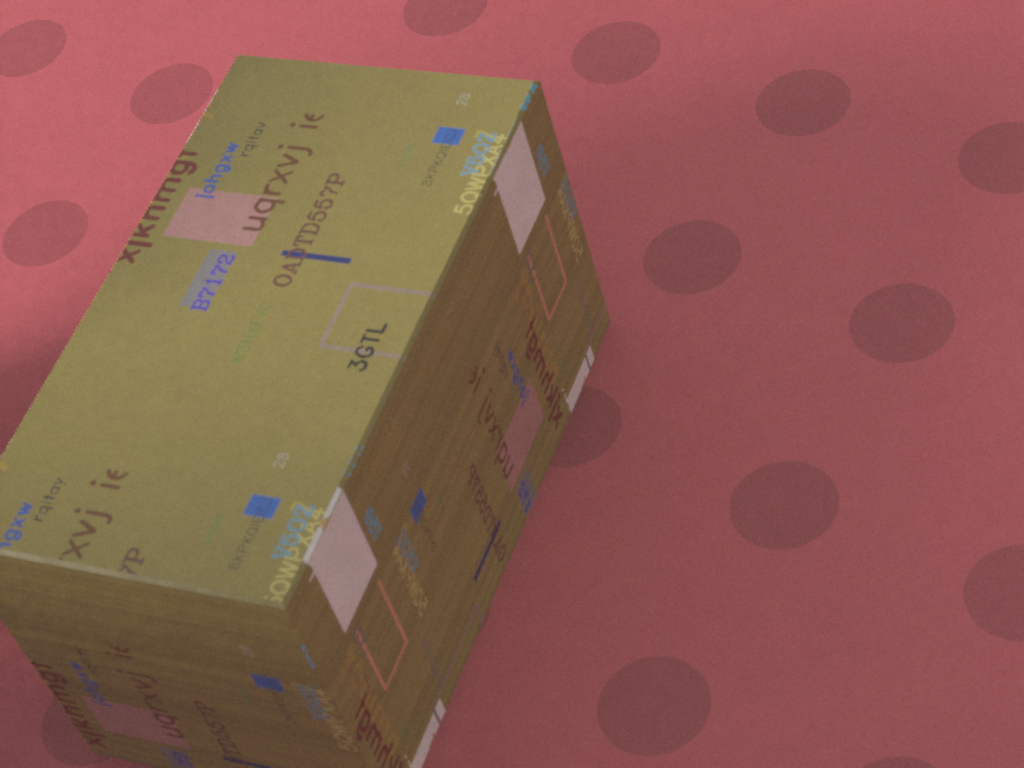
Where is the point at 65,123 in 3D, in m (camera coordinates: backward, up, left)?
(-0.593, 0.066, 0.114)

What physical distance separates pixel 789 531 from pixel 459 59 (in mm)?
172

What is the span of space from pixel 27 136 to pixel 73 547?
0.217m

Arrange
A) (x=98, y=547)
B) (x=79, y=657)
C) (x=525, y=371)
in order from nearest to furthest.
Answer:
1. (x=98, y=547)
2. (x=79, y=657)
3. (x=525, y=371)

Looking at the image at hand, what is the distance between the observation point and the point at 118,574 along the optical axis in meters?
0.396

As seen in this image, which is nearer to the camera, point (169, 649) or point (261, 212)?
point (169, 649)

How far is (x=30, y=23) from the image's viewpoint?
62.3 centimetres

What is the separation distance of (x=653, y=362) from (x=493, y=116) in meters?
0.076

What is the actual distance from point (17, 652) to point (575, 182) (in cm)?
16.5

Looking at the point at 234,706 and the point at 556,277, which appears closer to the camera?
the point at 234,706

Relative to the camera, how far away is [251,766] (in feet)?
1.446

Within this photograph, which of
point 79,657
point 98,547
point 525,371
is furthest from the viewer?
point 525,371

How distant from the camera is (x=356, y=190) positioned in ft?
1.456

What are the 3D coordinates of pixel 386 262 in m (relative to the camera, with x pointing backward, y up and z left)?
(-0.429, 0.022, 0.023)

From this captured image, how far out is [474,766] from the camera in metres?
0.442

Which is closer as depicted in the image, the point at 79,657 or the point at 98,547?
the point at 98,547

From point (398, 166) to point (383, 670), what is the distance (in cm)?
9.7

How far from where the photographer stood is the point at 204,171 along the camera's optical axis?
1.500 ft

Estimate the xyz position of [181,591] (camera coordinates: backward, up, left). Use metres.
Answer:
(-0.392, -0.035, 0.056)

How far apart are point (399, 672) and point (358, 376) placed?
0.188 ft

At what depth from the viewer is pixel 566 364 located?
48.6 centimetres

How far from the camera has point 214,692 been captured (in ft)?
1.378

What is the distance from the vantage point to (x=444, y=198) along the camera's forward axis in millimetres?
437
